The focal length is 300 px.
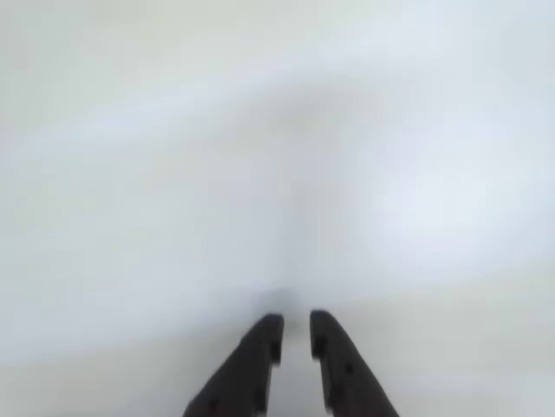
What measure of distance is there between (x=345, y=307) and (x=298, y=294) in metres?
0.020

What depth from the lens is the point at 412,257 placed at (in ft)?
0.416

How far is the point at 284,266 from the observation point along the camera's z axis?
136mm

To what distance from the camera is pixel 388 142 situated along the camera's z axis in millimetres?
137

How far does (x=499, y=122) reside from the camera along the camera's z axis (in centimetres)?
13.0

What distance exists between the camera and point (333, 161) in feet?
0.462

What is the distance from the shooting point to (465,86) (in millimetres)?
135

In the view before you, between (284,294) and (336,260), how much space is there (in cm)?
2.7

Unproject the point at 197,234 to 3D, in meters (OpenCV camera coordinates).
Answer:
(-0.027, 0.003, 0.147)

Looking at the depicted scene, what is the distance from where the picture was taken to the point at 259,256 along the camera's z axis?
0.456ft

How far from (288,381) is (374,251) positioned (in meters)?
0.066

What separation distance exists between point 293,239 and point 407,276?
0.050m

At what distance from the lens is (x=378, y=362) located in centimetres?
12.2

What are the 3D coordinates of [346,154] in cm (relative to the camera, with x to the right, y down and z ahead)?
(4.3, -3.4, 14.0)

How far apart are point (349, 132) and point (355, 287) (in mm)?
72

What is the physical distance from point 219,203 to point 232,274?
0.035 metres

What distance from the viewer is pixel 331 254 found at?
5.24 inches

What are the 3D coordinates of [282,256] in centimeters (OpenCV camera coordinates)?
(1.3, 1.3, 13.7)
